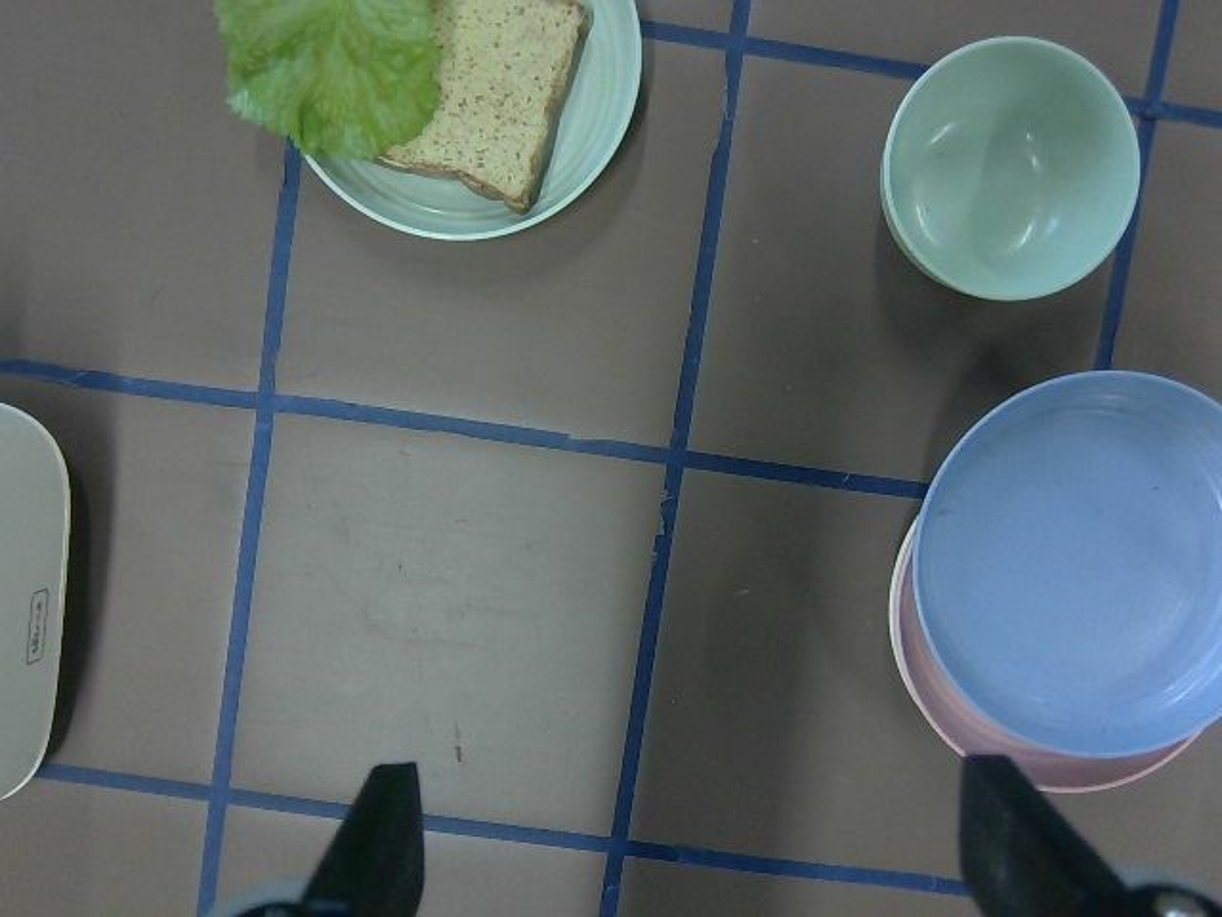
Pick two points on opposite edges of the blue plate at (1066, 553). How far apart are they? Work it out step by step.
True span: about 21.8 cm
Opposite edges: (1067, 377), (1067, 753)
Span in pixels = 753 - 377 = 376 px
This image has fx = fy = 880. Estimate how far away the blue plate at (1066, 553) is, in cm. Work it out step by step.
Distance from the camera = focal length * true span / span in pixels = 880 * 21.8 / 376 = 51.0 cm
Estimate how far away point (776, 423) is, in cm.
52.3
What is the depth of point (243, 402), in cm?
51.9
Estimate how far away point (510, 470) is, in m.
0.523
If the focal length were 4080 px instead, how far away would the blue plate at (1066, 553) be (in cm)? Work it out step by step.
Distance from the camera = focal length * true span / span in pixels = 4080 * 21.8 / 376 = 236.6 cm
